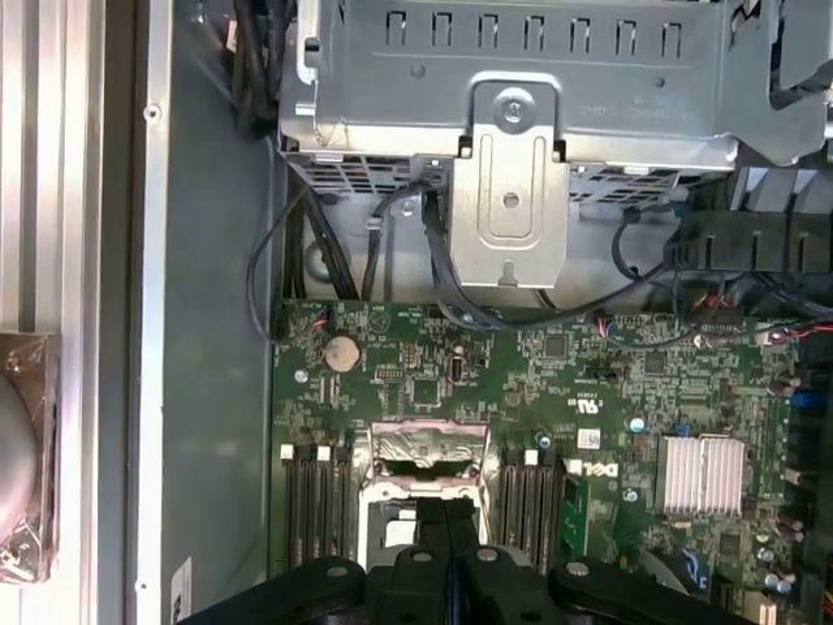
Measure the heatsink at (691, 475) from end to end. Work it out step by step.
Real size ≈ 4.9 cm
Edge pixels: (659, 475), (742, 475)
Apparent size = 742 − 659 = 83 px
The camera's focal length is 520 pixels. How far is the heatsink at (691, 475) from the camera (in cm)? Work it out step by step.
Depth = focal length × real size ÷ apparent size = 520 × 4.9 ÷ 83 = 30.7 cm
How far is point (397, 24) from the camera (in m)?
0.210
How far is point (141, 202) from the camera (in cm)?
14.6
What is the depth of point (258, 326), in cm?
26.1
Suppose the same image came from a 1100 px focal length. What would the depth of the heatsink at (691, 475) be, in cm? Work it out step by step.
Depth = focal length × real size ÷ apparent size = 1100 × 4.9 ÷ 83 = 64.9 cm
